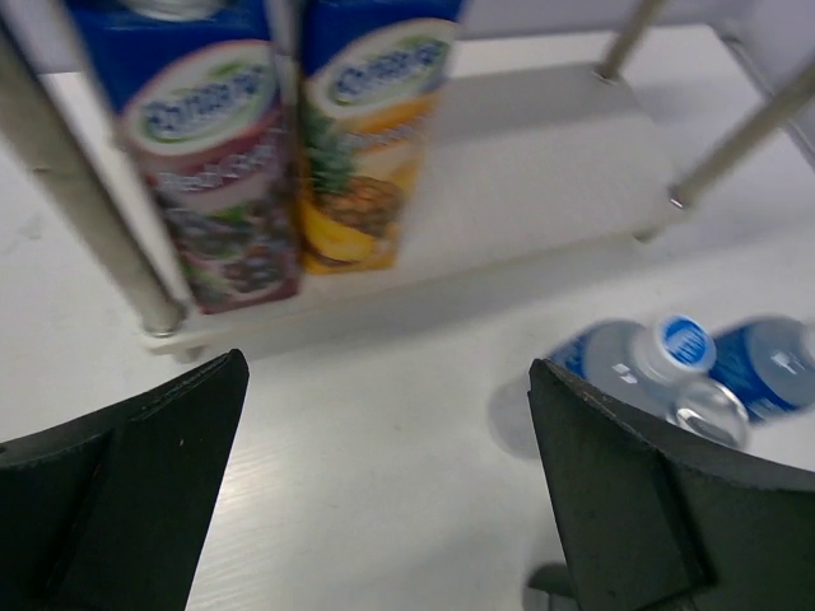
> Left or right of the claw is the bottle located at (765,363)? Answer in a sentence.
The answer is right.
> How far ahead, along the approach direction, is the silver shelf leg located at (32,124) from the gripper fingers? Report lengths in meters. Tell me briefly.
0.069 m along the approach axis.
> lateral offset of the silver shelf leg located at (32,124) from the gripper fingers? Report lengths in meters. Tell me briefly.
Just about 0.120 m to the left.
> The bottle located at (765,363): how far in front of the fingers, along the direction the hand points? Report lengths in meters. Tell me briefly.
0.081 m more.
